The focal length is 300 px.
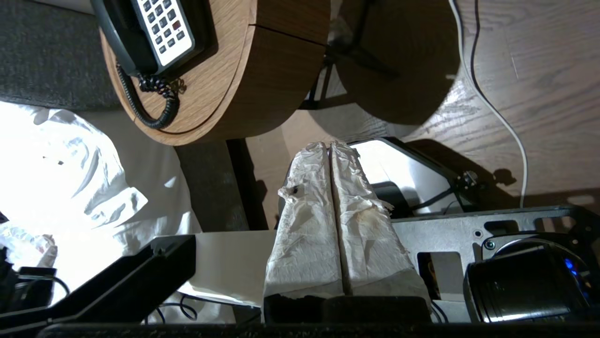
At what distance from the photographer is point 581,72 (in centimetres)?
61.6

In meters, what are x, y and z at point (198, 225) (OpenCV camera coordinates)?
(-0.328, 0.181, 0.945)

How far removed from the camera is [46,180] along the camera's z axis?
74.5 centimetres

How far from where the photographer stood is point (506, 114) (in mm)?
705

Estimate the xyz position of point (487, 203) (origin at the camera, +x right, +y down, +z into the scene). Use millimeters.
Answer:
(471, 91, 764)

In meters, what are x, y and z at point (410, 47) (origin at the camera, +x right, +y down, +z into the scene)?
(0.287, -0.321, 0.799)

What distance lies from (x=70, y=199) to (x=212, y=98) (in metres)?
0.572

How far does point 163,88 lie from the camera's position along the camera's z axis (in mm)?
438

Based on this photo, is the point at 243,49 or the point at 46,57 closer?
the point at 243,49

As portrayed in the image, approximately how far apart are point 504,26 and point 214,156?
89.5cm

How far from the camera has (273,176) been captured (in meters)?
1.168

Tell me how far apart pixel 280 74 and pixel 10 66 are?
2.164 ft

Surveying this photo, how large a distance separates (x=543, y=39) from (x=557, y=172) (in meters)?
0.292

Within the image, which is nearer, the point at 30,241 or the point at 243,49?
the point at 243,49

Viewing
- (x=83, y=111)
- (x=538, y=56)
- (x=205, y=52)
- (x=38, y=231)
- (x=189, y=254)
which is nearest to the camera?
(x=189, y=254)

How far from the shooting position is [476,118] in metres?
0.742

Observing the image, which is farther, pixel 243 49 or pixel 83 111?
pixel 83 111

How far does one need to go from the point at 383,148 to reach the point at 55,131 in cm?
76.2

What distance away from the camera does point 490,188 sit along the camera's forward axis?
0.754m

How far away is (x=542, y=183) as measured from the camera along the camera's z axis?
690 mm

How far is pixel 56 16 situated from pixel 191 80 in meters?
0.582

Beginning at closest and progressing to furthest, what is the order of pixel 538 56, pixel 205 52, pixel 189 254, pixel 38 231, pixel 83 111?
pixel 189 254 < pixel 205 52 < pixel 538 56 < pixel 83 111 < pixel 38 231

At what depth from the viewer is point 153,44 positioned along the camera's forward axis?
16.01 inches
